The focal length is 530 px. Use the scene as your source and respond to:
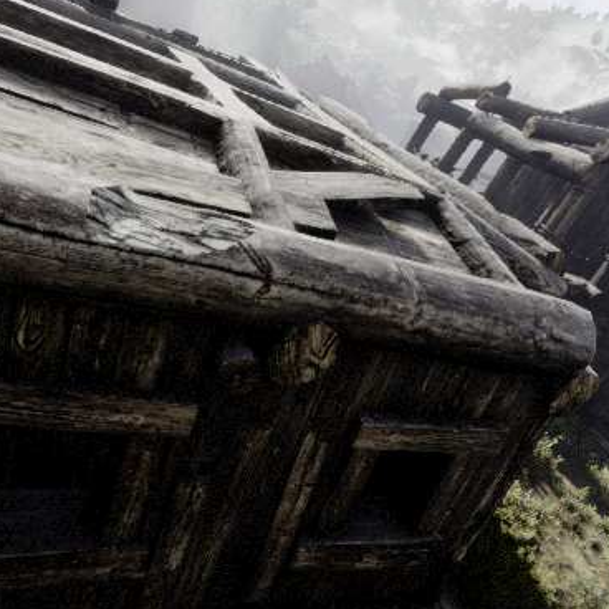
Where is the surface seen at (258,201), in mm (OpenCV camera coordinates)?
(-294, -655, 3510)

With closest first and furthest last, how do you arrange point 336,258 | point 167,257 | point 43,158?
point 167,257, point 336,258, point 43,158

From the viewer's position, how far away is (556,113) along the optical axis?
14.5 m

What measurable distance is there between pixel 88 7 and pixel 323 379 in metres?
9.27

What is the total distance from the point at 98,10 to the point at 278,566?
31.8ft

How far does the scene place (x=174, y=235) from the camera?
2.49m

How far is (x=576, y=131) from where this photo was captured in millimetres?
12314

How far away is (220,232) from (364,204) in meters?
2.05

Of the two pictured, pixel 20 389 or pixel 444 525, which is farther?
pixel 444 525

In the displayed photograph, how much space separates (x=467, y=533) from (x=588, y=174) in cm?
851

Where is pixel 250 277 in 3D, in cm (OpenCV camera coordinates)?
(-26, -12, 254)

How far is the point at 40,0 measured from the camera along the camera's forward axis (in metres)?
7.22

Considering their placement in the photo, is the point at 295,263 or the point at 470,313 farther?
the point at 470,313

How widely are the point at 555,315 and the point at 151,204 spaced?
2.68m

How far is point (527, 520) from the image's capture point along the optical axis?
739 centimetres

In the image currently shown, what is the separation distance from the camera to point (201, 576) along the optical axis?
137 inches

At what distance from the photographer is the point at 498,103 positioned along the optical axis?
45.5 feet

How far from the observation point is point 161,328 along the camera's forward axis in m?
2.58

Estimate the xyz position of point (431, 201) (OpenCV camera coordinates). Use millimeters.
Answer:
(1246, -994, 5311)

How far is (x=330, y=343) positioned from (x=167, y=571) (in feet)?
6.34

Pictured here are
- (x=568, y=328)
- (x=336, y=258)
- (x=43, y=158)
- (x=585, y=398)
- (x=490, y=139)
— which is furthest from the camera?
(x=490, y=139)

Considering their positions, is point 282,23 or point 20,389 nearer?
point 20,389

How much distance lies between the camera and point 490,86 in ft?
46.2
